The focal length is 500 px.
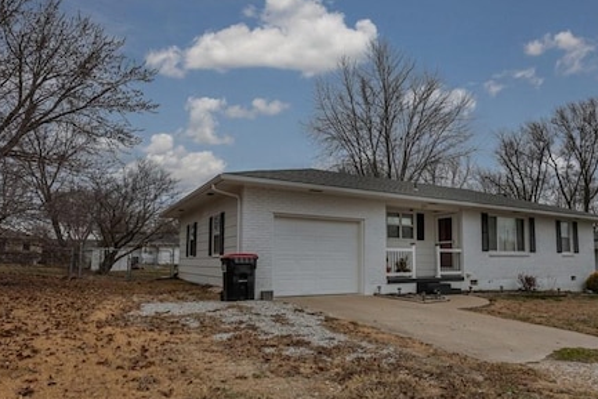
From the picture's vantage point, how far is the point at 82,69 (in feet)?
48.8

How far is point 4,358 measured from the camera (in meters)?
5.69

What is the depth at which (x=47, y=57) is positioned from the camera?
1476cm

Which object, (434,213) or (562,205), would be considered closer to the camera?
(434,213)

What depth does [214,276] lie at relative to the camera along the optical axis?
14.5 meters

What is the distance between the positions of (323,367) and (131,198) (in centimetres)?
2705

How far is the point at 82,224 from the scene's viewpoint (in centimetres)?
2609

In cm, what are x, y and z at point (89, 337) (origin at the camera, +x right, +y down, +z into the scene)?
(-280, 186, 708)

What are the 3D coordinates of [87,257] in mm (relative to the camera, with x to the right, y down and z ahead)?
(-13361, 3696, 33582)

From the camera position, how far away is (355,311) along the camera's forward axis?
33.0 feet

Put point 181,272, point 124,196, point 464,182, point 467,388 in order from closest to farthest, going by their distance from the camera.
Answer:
point 467,388, point 181,272, point 124,196, point 464,182

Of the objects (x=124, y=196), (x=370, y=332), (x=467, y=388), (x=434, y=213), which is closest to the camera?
(x=467, y=388)

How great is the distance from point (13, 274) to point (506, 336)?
17.6 metres

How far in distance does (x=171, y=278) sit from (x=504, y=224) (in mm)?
13462

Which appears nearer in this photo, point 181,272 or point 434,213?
point 434,213

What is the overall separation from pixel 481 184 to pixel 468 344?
33.2 metres

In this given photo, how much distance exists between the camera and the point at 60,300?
452 inches

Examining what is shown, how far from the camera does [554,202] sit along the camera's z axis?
35605 mm

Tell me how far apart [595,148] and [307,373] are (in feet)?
112

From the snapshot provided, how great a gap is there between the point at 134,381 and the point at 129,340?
2.15 metres

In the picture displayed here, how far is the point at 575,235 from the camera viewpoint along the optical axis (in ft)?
63.8

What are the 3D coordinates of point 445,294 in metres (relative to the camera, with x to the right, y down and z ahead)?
(4.35, 2.83, 14.60)
